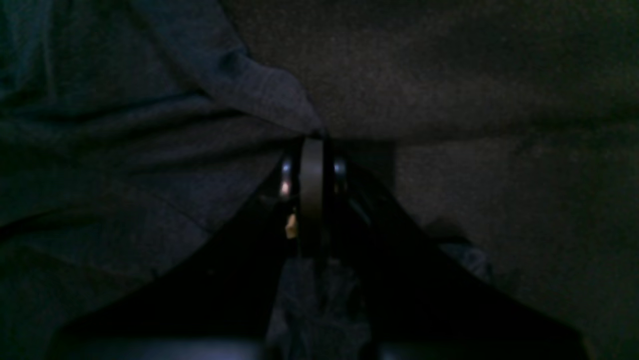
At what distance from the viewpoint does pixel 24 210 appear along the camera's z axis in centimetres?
13.4

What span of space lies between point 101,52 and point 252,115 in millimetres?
73

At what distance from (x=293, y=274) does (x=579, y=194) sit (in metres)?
0.141

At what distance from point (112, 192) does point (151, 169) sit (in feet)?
0.076

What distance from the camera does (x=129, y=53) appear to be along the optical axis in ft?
0.394

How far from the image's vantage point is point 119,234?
0.137m

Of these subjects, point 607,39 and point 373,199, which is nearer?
point 373,199

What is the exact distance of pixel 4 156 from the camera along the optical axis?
131mm

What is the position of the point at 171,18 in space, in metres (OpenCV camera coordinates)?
(-0.063, -0.069, 0.116)

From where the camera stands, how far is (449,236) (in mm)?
134

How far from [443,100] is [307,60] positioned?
6.2 cm

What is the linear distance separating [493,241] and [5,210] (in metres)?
0.243

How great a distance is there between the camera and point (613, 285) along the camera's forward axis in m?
0.137

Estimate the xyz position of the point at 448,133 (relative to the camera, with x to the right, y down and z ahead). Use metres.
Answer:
(0.058, -0.021, 0.124)

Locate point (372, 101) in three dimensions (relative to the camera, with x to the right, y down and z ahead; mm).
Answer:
(23, -35, 122)

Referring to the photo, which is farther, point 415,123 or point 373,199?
point 415,123

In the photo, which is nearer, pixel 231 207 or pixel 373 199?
pixel 373 199

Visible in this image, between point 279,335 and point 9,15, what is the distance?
0.637 ft

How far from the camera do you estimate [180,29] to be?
117mm

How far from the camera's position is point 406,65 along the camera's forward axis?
0.119m

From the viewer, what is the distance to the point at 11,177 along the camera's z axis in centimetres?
13.3
